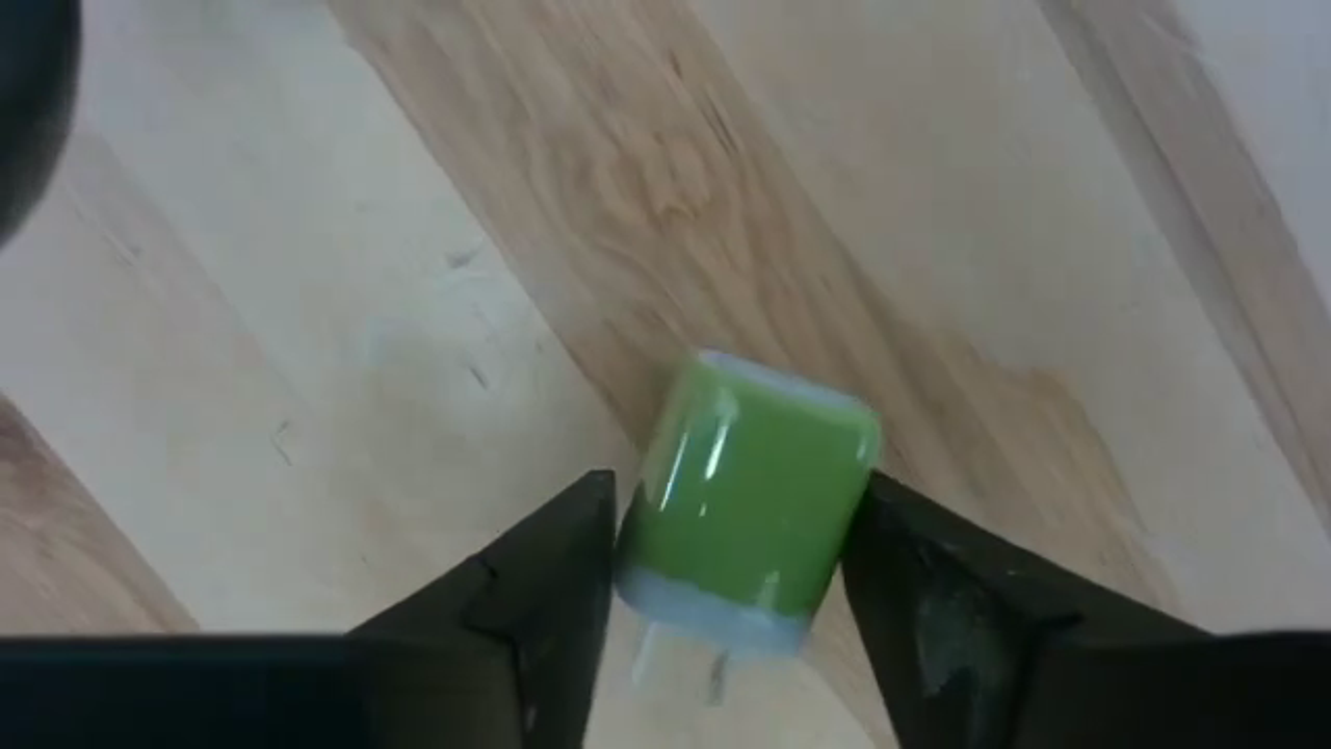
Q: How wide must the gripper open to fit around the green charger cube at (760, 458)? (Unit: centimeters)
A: about 2.8 centimeters
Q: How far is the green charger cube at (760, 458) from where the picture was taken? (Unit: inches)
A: about 3.5 inches
